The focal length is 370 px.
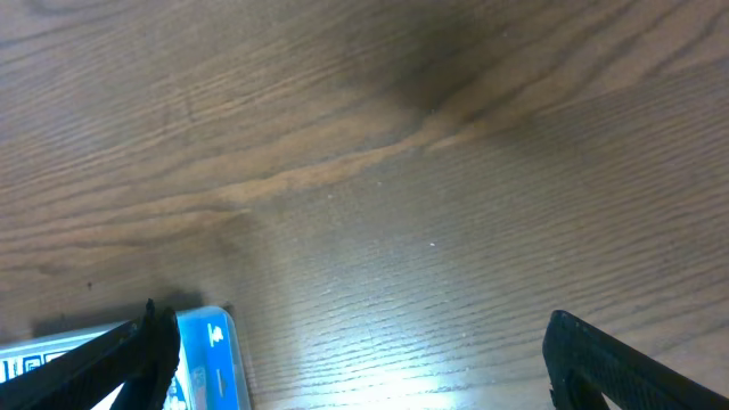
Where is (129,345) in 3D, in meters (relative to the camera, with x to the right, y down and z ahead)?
(-0.047, 0.029, 0.074)

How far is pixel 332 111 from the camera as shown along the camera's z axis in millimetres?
271

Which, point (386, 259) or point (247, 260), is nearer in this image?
point (386, 259)

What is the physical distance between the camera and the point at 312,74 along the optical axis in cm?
27.4

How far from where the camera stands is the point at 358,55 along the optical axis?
0.879 feet

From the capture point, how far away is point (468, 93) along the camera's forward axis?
0.25 meters

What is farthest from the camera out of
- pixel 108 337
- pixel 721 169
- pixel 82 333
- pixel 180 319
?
pixel 82 333

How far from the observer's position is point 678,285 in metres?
0.22

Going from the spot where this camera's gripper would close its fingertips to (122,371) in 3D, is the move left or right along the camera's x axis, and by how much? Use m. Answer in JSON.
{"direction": "left", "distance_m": 0.047}

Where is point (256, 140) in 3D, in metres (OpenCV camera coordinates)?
(-0.080, -0.048, 0.282)

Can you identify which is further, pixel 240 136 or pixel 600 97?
pixel 240 136

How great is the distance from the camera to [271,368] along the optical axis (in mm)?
275

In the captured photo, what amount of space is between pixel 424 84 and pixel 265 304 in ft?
0.65

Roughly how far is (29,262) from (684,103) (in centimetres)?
51.5

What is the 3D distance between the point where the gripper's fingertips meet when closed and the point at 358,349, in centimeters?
18.1

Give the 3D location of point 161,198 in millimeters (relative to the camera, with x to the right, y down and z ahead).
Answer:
(-162, -4, 298)

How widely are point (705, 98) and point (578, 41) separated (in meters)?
0.08

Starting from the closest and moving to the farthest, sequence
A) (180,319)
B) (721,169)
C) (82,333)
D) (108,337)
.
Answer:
(108,337) → (721,169) → (180,319) → (82,333)

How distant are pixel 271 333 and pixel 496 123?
220mm

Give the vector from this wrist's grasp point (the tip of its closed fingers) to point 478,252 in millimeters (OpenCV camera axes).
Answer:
(79, -2, 153)

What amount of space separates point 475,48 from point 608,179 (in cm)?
12.2

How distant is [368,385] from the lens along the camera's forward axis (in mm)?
260

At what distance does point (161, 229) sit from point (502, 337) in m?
0.27

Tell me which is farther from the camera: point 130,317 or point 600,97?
point 130,317

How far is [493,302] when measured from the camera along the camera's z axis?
0.24m

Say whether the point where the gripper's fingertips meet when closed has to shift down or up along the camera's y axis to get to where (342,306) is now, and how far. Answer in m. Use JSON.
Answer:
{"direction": "down", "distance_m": 0.039}

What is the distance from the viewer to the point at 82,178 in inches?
12.37
